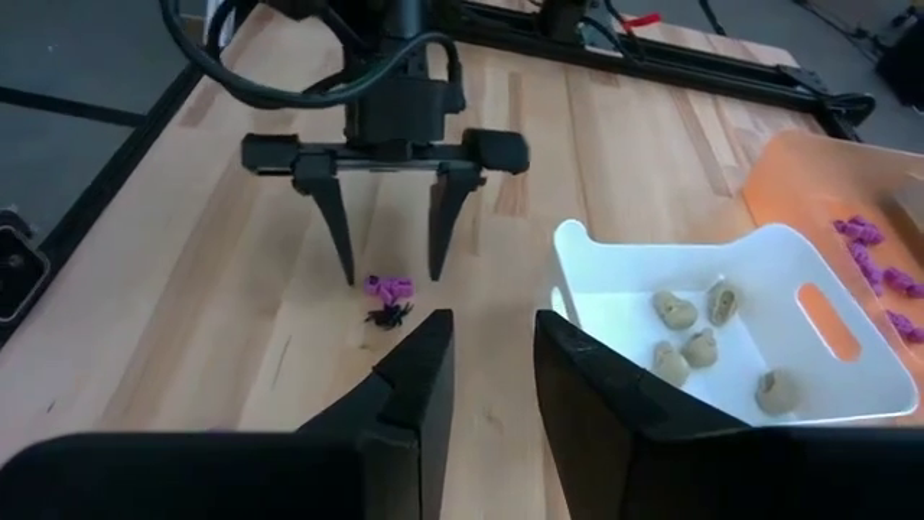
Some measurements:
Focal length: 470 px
I'm aiming for the small black toy spider: left or right from here?
A. left
B. right
Answer: A.
How far ahead of the fingertips is the small black toy spider, measured along the gripper's pointing direction?
A. 294 millimetres
B. 120 millimetres
C. 76 millimetres
D. 188 millimetres
Answer: D.
